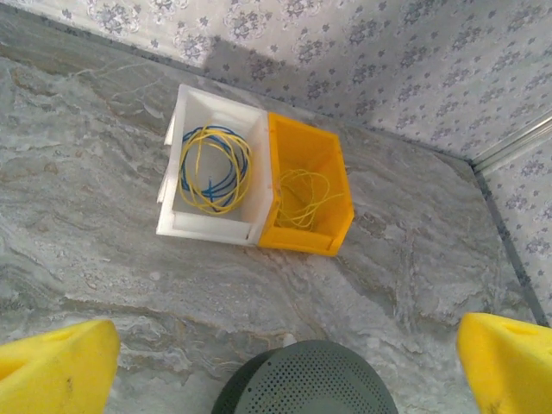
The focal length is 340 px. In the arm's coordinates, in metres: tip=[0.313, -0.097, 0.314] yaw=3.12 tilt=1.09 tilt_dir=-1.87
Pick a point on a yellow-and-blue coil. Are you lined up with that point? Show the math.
Yellow-and-blue coil: at (188, 177)
Where the gripper would land, going straight down: (134, 397)
Offset right in the image ≈ 0.006 m
Offset up in the image ≈ 0.240 m
Image right, in the arm's axes = (cos(yaw), sin(yaw)) = (cos(3.12), sin(3.12)) = (-1.000, 0.022)
Image up, in the arm's axes = (-sin(yaw), cos(yaw)) = (-0.022, -1.000)
Move = offset right × image right + offset up × image up = 0.006 × (-1.000, 0.022) + 0.240 × (-0.022, -1.000) = (-0.011, -0.240) m
Target = tip + move = (0.313, -0.097) + (-0.011, -0.240) = (0.302, -0.337) m
Length of the move = √((-0.011)² + (-0.240)²) = 0.240 m
Lined up (within 0.02 m)? 0.240 ≥ 0.02, so no
